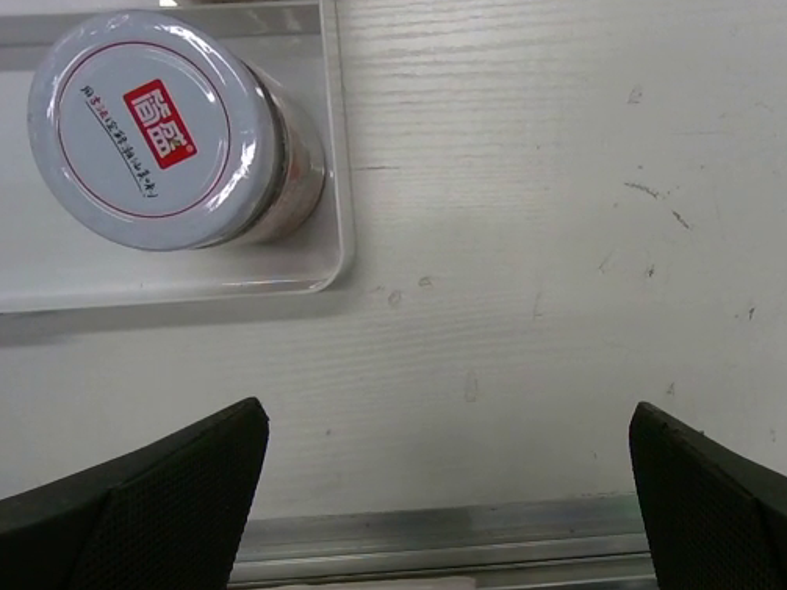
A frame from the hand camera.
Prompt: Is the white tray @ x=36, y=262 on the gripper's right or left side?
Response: Should be left.

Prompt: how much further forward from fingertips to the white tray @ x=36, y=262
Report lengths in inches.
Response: About 4.2 in, forward only.

